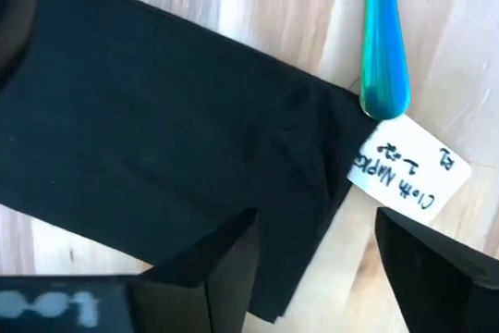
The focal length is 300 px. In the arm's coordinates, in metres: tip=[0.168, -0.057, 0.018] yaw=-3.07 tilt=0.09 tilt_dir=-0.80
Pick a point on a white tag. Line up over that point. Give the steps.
White tag: pixel (408, 173)
Spot straight below the gripper: (318, 188)
Error right in the picture ≈ 0.044 m
Error up in the picture ≈ 0.007 m
Picture right, in the arm's axes = (cos(yaw), sin(yaw)) = (cos(-3.07), sin(-3.07)) = (-0.997, -0.072)
Picture up, in the arm's axes = (-sin(yaw), cos(yaw)) = (0.072, -0.997)
Move = error right * picture right + error up * picture up = 0.044 * (-0.997, -0.072) + 0.007 * (0.072, -0.997) = (-0.043, -0.010) m
Goal = tip + move = (0.168, -0.057) + (-0.043, -0.010) = (0.125, -0.067) m
Distance to move = sqrt((-0.043)^2 + (-0.010)^2) = 0.044 m
Already lined up (within 0.02 m)? 0.044 >= 0.02, so no
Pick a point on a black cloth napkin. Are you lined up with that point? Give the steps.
Black cloth napkin: pixel (153, 139)
Spot straight below the gripper: (318, 188)
Error right in the picture ≈ -0.078 m
Error up in the picture ≈ 0.024 m
Picture right, in the arm's axes = (cos(yaw), sin(yaw)) = (cos(-3.07), sin(-3.07)) = (-0.997, -0.072)
Picture up, in the arm's axes = (-sin(yaw), cos(yaw)) = (0.072, -0.997)
Move = error right * picture right + error up * picture up = -0.078 * (-0.997, -0.072) + 0.024 * (0.072, -0.997) = (0.079, -0.018) m
Goal = tip + move = (0.168, -0.057) + (0.079, -0.018) = (0.247, -0.075) m
Distance to move = sqrt(0.079^2 + (-0.018)^2) = 0.081 m
Lined up (within 0.02 m)? 0.081 >= 0.02, so no
